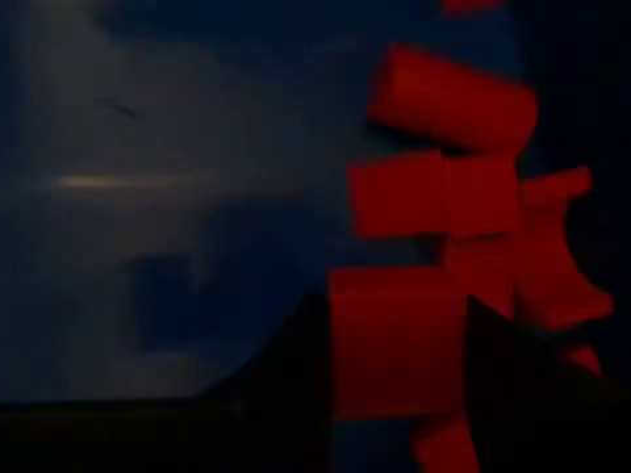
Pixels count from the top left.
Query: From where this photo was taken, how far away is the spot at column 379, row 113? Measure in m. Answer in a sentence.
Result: The spot at column 379, row 113 has a depth from the camera of 0.165 m.
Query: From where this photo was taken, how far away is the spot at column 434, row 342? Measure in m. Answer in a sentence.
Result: The spot at column 434, row 342 has a depth from the camera of 0.092 m.
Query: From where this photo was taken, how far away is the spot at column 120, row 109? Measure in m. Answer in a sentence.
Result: The spot at column 120, row 109 has a depth from the camera of 0.164 m.
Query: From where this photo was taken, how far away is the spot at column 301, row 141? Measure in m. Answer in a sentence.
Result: The spot at column 301, row 141 has a depth from the camera of 0.175 m.
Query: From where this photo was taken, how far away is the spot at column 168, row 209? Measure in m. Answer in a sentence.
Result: The spot at column 168, row 209 has a depth from the camera of 0.167 m.
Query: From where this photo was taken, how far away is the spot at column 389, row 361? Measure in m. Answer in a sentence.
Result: The spot at column 389, row 361 has a depth from the camera of 0.093 m.
